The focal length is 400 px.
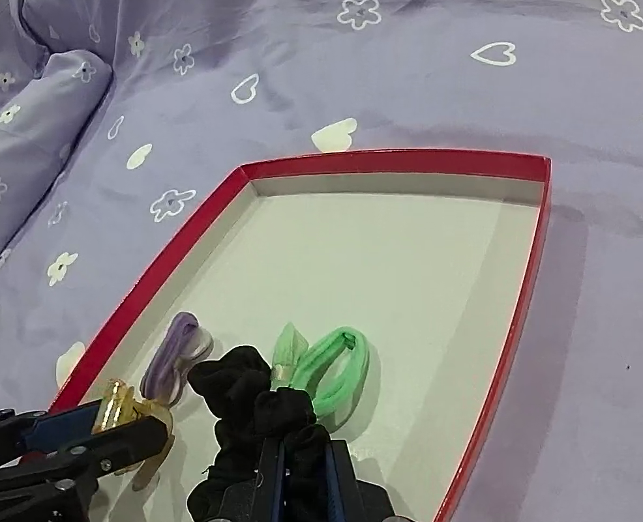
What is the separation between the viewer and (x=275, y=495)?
82 millimetres

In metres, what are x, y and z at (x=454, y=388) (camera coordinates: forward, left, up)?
(0.136, -0.049, -0.045)

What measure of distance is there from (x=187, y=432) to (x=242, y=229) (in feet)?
0.474

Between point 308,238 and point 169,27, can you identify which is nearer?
point 308,238

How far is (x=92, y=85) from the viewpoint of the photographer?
0.551 m

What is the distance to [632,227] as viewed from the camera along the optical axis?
149 mm

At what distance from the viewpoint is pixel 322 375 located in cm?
15.6

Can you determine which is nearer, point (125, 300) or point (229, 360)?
point (229, 360)

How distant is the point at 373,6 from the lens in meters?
0.332

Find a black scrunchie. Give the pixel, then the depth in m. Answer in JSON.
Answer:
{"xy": [250, 389], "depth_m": 0.132}

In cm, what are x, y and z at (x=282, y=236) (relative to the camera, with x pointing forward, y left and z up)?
(24.5, 2.3, 1.5)

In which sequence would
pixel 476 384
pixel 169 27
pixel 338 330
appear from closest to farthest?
pixel 476 384 < pixel 338 330 < pixel 169 27

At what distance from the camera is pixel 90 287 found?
0.292 m

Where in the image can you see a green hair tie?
(341, 369)

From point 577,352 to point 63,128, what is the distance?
2.276 ft

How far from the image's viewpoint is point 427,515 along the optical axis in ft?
0.349

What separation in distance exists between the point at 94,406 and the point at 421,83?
11.91 inches

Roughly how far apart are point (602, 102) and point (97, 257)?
407 mm

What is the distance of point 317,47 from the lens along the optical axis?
348 millimetres
